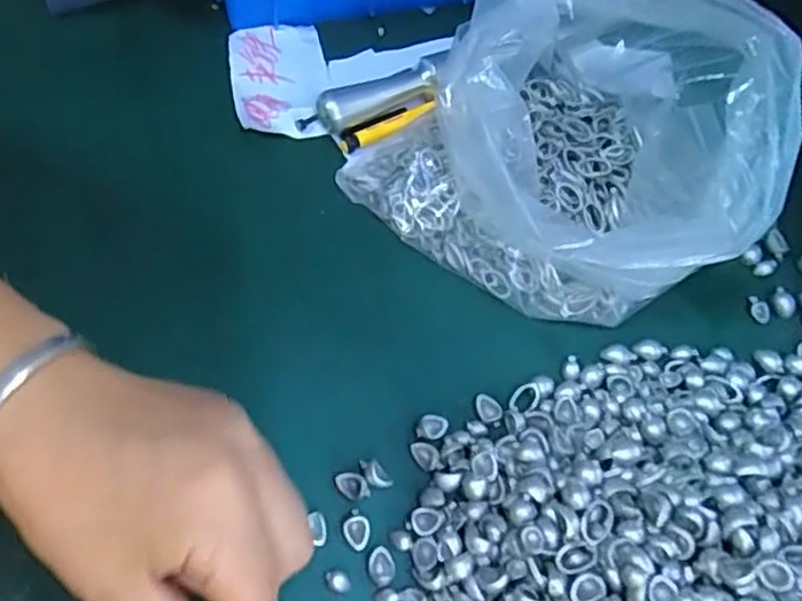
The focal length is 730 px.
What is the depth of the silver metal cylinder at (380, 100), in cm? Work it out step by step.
Edge pixels: (318, 118), (437, 79)
Physical size ≈ 6.5 cm
Size in pixels = √((437 − 318)² + (118 − 79)²) = 125 px
Depth = focal length × physical size ÷ size in pixels = 730 × 6.5 ÷ 125 = 38.0 cm
